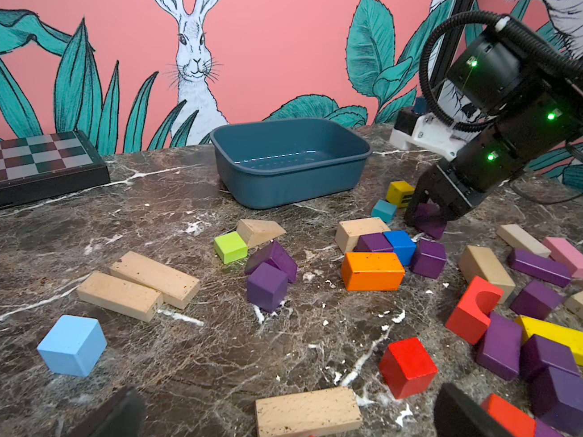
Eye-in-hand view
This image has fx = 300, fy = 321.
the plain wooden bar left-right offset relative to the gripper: 0.6 inches to the right.
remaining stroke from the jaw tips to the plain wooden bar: 2.8 inches.
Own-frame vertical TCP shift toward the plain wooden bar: Down.
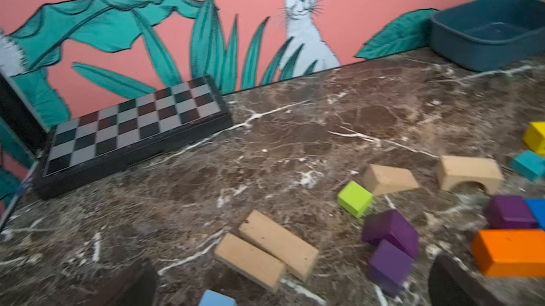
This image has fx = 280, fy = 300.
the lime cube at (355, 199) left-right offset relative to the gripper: 3.0 inches to the right.
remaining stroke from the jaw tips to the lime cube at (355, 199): 7.4 inches.
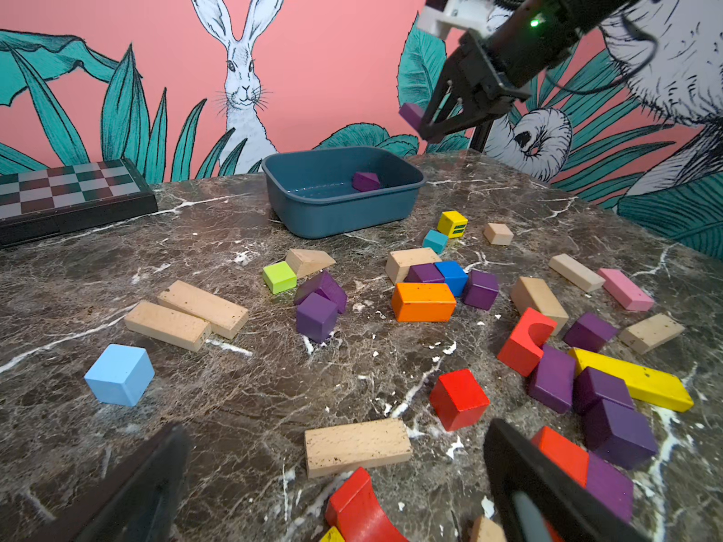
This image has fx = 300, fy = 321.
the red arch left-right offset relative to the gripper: 7.0 inches to the right.
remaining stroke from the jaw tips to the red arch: 6.3 inches.
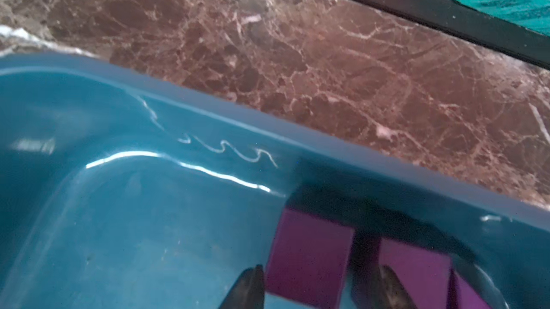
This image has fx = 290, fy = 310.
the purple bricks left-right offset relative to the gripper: 0.1 inches to the left.
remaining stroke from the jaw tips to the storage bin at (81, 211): 1.4 inches.
